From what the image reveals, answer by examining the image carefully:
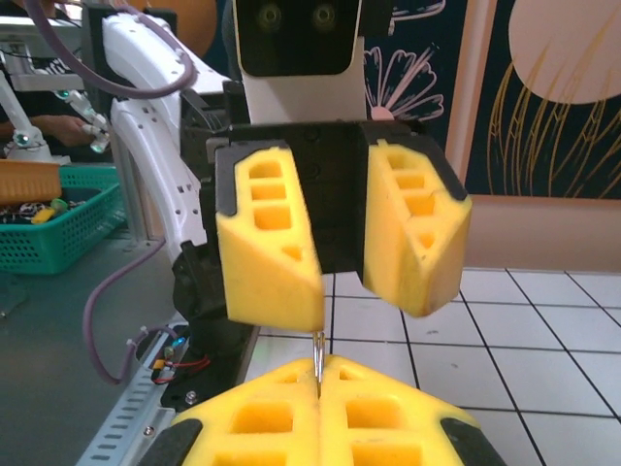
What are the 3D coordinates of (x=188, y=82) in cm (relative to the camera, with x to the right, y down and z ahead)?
(-10.4, -13.2, 32.6)

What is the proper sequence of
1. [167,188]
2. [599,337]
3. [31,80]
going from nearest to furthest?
[167,188] < [599,337] < [31,80]

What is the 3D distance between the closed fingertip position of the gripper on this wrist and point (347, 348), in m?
0.412

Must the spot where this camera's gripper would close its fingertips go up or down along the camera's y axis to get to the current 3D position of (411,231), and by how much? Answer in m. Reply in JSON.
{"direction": "up", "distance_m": 0.036}

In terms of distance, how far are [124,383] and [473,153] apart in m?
0.632

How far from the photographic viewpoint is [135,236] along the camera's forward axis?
767mm

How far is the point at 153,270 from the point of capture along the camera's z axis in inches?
26.29

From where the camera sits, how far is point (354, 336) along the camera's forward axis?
510 mm

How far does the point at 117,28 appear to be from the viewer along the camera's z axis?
370 mm

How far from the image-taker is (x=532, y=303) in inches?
22.80

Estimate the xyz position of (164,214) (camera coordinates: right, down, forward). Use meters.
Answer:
(-0.160, -0.025, 0.421)

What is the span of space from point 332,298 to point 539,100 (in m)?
0.468

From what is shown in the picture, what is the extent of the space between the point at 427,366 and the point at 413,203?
398mm

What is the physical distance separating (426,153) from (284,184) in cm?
5.4

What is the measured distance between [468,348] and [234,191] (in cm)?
46.4

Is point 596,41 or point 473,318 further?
point 596,41

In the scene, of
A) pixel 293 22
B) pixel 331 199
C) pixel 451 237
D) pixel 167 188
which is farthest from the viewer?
pixel 167 188

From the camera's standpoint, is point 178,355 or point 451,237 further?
point 178,355

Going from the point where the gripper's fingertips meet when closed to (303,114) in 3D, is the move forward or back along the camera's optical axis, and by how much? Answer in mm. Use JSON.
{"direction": "forward", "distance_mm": 64}

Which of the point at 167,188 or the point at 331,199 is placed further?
the point at 167,188

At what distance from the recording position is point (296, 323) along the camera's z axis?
0.098 m

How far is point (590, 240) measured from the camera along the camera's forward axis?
709mm

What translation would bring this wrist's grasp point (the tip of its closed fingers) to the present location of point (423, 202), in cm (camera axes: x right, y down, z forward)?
(3.2, -4.5, 2.4)

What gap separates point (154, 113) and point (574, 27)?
0.623 metres

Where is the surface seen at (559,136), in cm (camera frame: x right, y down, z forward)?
(42.2, -17.0, 64.3)

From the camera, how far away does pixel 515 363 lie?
1.524ft

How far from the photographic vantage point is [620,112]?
2.034 ft
